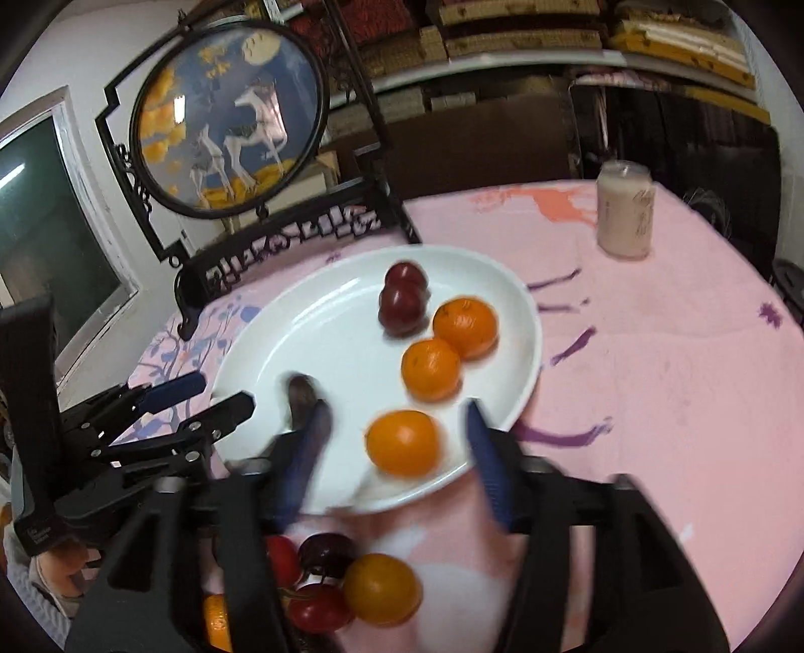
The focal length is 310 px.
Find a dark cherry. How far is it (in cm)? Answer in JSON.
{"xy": [325, 554], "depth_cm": 11.9}
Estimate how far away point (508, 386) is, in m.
0.17
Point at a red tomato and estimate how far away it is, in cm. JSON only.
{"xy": [283, 554], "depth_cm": 12.1}
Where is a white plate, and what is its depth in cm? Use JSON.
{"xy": [322, 329], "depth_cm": 28.8}
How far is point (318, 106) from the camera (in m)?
0.32
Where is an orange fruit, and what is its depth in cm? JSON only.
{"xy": [465, 323], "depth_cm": 19.3}
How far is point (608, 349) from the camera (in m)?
0.18
